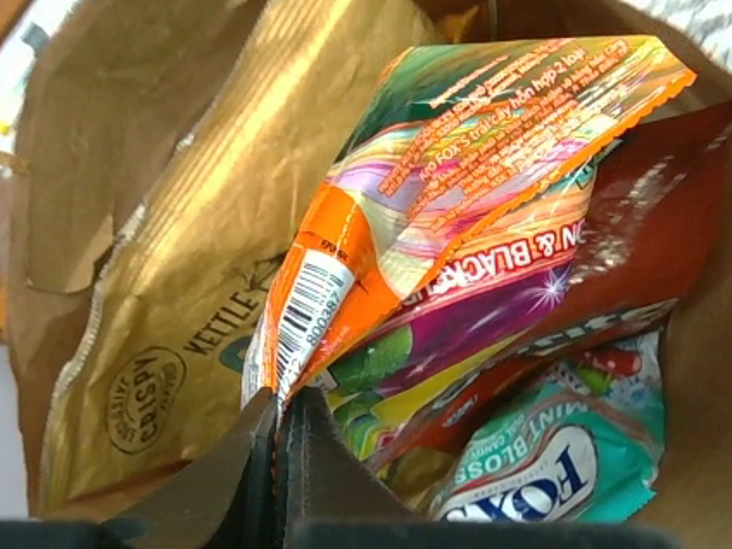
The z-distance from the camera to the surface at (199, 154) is 22 cm.
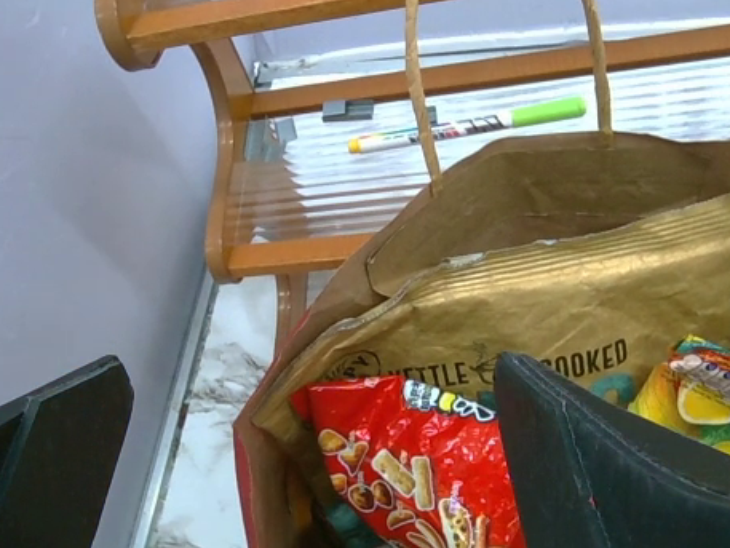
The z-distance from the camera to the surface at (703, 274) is 25 cm.
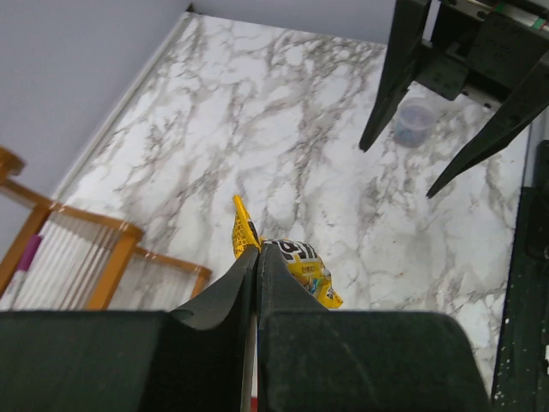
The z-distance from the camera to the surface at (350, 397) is 3 cm.
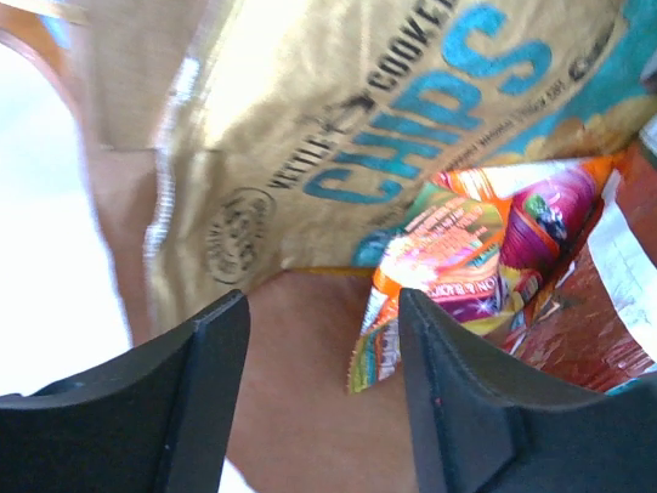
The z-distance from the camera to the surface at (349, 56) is 15 cm.
